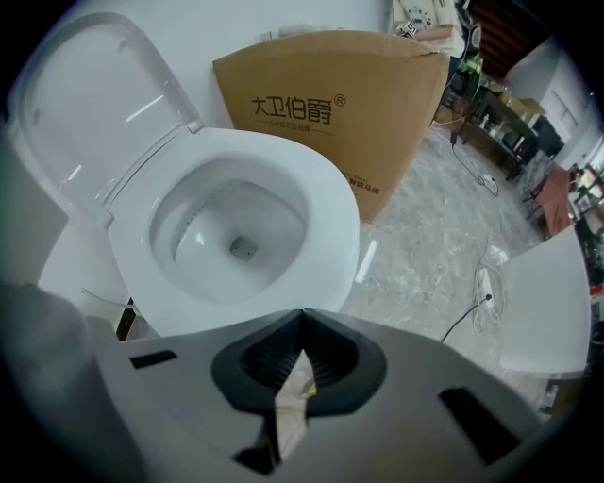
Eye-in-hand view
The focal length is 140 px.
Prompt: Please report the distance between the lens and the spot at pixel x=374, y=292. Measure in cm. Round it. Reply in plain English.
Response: The range from the camera to the spot at pixel x=374, y=292 is 52 centimeters.

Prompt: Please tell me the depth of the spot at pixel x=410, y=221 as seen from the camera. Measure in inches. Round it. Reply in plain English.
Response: The estimated depth of the spot at pixel x=410, y=221 from the camera is 25 inches.

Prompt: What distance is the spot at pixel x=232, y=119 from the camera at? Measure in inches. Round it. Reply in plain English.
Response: Relative to the camera, the spot at pixel x=232, y=119 sits at a depth of 21 inches.

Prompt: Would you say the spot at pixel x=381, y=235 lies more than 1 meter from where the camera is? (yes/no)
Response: No.

